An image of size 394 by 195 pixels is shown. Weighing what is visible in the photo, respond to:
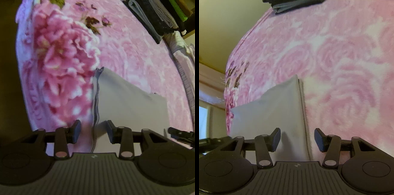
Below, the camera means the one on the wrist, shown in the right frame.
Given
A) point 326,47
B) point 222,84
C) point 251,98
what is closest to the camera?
point 326,47

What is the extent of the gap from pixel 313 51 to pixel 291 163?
226 millimetres

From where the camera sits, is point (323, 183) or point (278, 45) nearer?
point (323, 183)

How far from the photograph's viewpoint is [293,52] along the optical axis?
10.45 inches

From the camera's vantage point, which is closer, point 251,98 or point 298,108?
point 298,108

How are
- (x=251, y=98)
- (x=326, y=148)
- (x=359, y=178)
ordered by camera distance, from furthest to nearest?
(x=251, y=98) → (x=326, y=148) → (x=359, y=178)

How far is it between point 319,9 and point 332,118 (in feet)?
1.206

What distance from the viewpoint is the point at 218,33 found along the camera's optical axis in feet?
3.466

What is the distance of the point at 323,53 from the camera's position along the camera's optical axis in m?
0.212

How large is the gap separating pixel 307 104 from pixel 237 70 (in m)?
0.411

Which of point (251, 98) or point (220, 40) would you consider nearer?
point (251, 98)

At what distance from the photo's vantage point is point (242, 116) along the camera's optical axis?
27.8cm

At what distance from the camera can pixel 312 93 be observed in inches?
7.35

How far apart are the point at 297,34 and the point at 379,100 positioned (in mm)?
273

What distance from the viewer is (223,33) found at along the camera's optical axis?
110.2 centimetres

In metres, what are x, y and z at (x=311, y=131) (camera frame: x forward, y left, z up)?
(0.161, -0.022, -0.051)

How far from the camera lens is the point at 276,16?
1.572ft

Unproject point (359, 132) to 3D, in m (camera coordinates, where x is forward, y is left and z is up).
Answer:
(0.123, -0.082, -0.045)

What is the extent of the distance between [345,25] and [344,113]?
0.208 metres

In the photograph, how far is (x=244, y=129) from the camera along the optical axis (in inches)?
9.97

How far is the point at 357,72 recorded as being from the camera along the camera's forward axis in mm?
159

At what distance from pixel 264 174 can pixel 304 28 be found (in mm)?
347

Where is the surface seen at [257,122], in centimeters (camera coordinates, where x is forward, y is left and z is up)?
(23.4, 8.7, -5.5)
